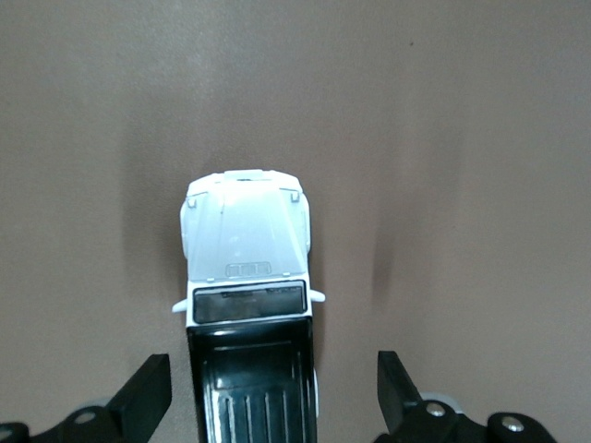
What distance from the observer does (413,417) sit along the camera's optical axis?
0.334 ft

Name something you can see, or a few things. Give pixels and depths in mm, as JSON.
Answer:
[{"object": "white jeep toy", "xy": [248, 305], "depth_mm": 127}]

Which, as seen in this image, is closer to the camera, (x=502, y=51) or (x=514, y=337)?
(x=502, y=51)

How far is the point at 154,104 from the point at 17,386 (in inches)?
5.74

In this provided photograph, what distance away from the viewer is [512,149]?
178 millimetres

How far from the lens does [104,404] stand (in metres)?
0.173

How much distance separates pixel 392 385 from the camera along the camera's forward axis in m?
0.124

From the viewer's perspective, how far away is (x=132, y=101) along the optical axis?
0.505ft

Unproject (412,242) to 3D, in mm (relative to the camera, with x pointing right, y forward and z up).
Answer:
(57, 180, -8)

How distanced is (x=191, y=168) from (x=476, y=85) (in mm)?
140

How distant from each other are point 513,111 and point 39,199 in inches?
8.88

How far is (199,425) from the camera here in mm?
126

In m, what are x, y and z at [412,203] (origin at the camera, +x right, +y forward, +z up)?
(0.056, 0.176, 0.011)

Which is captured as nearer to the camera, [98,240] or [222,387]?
[222,387]

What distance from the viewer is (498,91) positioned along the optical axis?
17.3cm

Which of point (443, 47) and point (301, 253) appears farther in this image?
point (443, 47)

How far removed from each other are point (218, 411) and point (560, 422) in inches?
8.08

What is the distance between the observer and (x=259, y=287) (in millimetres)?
131
